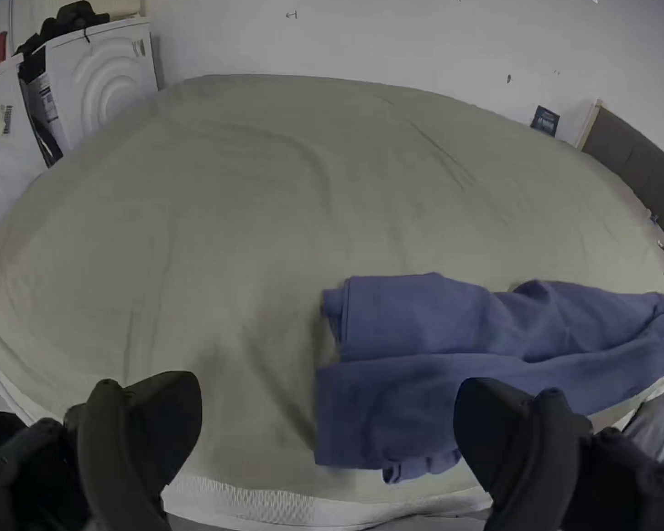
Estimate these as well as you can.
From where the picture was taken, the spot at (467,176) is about 36 cm away.
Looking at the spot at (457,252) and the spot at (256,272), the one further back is the spot at (457,252).
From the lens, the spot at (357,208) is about 28 cm away.
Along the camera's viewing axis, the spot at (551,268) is 25 cm out.
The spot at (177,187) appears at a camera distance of 28 cm.
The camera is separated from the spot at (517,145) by 55 cm.
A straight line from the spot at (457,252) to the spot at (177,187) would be 34 cm long.
